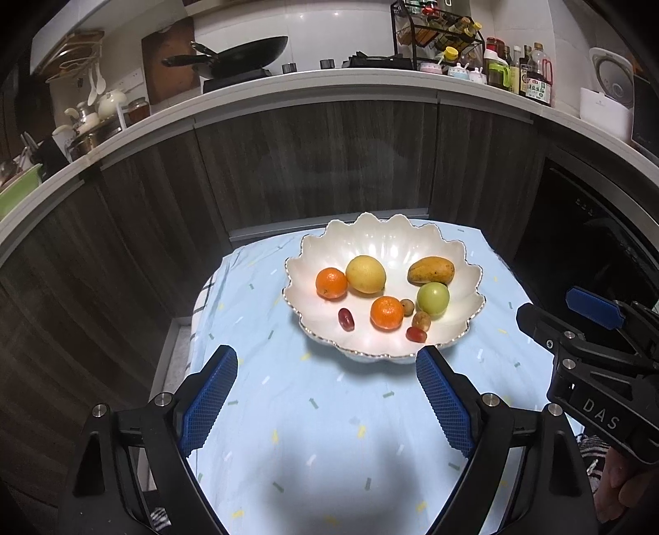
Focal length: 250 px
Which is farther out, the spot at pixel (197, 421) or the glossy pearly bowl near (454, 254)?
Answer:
the glossy pearly bowl near (454, 254)
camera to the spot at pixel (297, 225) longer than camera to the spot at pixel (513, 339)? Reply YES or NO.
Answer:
YES
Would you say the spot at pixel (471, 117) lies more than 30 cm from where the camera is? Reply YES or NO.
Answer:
YES
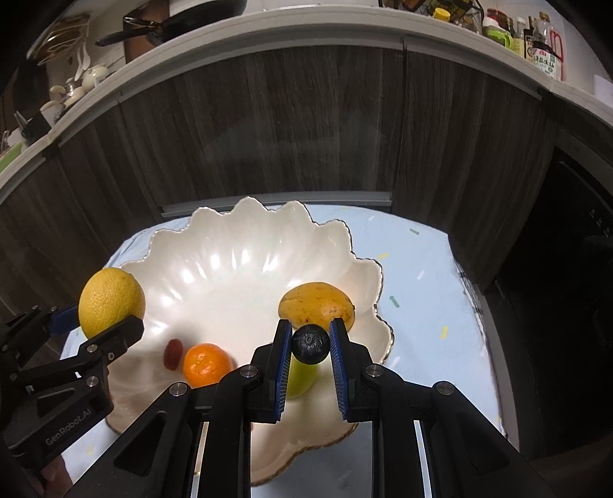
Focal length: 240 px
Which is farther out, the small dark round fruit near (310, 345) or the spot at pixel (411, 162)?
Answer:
the spot at pixel (411, 162)
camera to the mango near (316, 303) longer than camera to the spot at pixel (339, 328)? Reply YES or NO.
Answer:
YES
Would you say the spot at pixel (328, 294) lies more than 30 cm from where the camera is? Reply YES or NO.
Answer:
NO
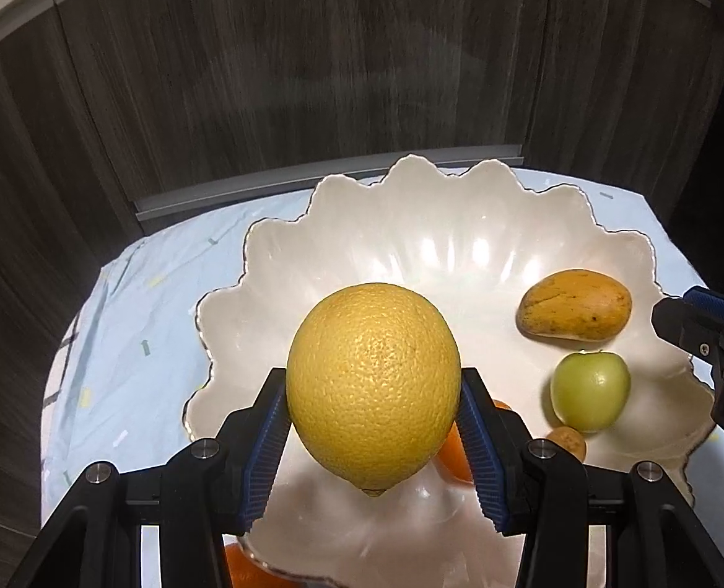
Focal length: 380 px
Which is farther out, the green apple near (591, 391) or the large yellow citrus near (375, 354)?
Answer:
the green apple
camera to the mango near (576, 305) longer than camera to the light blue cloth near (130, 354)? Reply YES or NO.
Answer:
NO
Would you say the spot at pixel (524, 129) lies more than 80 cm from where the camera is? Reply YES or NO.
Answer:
NO
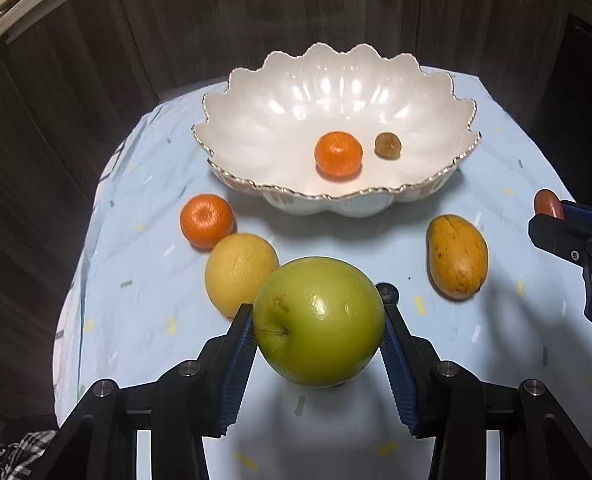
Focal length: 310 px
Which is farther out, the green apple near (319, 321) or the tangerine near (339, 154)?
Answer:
the tangerine
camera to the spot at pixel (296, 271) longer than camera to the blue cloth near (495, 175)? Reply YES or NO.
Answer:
NO
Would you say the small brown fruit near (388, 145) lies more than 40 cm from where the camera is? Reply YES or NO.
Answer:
NO
